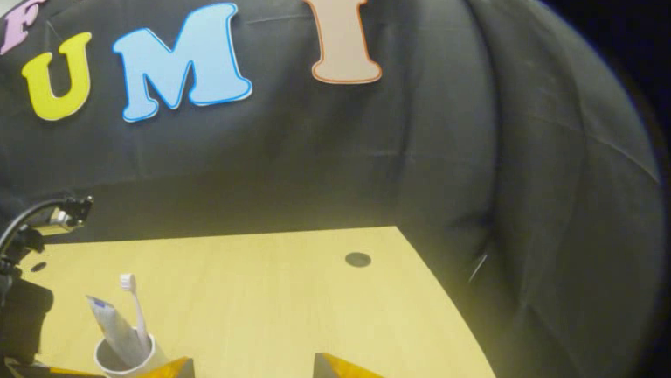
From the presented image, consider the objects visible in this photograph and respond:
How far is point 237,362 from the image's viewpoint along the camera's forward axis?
281mm

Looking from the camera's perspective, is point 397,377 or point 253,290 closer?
point 397,377

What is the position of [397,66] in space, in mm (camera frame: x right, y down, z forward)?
(160, -314, 572)

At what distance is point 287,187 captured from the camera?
649 millimetres

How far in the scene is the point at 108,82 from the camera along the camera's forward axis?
52.5 cm

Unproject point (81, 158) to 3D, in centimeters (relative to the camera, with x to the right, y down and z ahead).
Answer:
(-69.8, -14.7, 56.1)

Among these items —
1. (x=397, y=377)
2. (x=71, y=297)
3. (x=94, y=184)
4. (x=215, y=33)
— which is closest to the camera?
(x=397, y=377)

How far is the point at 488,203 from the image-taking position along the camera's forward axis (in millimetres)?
652

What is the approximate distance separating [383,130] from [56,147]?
91.7cm

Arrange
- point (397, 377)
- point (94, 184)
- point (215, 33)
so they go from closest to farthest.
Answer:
point (397, 377)
point (215, 33)
point (94, 184)

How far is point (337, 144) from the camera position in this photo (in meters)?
0.63

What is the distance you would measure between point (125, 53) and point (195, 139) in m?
0.36

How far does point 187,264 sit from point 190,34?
0.61 m

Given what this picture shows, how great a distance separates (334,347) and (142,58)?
0.81 m

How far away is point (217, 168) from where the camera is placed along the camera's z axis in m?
0.62

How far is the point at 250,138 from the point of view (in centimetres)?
60.1

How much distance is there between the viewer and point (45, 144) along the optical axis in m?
0.51

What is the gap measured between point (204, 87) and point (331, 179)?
0.38 metres

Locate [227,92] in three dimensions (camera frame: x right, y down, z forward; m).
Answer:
(-0.216, -0.252, 0.558)

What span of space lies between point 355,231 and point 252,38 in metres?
0.56

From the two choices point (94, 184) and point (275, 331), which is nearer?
point (275, 331)

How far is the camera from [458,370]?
28.3 centimetres

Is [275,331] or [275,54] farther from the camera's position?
[275,54]
